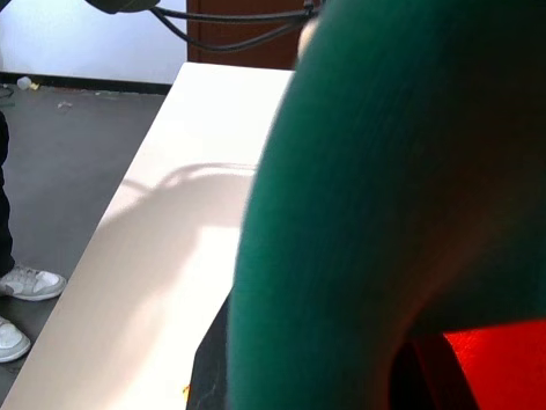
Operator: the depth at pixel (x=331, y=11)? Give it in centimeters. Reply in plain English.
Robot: Pixel (x=331, y=11) sits about 4.7 cm away.
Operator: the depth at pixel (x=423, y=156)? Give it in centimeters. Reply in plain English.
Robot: Pixel (x=423, y=156) sits about 5.2 cm away.
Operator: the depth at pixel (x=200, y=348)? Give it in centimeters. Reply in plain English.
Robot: Pixel (x=200, y=348) sits about 6.9 cm away.
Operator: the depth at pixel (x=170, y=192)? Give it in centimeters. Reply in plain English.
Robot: Pixel (x=170, y=192) sits about 39.6 cm away.
